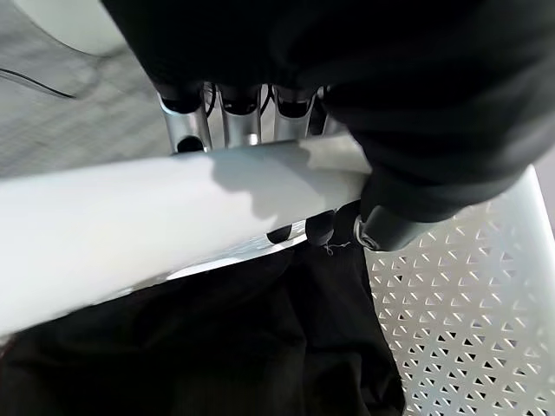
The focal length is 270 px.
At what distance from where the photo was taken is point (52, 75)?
2.269ft

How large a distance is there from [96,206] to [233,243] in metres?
0.041

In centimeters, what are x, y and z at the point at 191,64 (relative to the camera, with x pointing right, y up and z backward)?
(-2.1, 3.8, -6.3)

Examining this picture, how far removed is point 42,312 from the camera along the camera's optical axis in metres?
0.066

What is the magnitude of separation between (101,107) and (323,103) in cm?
92.0

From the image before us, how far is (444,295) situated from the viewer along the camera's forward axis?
21.7 cm

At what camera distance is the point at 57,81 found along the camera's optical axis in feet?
2.293

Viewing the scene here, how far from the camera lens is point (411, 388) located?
9.44 inches

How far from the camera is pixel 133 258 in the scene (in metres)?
0.074

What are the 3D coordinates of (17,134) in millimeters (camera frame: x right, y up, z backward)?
(-600, 208, -610)

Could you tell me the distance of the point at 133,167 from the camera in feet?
0.252

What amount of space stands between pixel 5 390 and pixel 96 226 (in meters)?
0.141

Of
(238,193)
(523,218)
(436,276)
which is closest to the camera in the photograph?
(238,193)

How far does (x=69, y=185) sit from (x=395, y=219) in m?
0.093

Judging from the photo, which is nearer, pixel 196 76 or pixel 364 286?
pixel 196 76

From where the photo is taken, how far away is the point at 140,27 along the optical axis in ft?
0.170

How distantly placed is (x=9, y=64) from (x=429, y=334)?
38.93 inches

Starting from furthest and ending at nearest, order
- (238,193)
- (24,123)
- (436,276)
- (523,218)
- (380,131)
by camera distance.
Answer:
(24,123) → (436,276) → (523,218) → (238,193) → (380,131)

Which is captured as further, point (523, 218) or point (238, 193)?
point (523, 218)

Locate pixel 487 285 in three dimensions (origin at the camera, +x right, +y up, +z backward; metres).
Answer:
(0.148, -0.043, -0.193)

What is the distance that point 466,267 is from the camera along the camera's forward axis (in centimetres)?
20.2

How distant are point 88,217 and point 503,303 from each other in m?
0.243

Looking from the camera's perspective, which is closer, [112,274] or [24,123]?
[112,274]
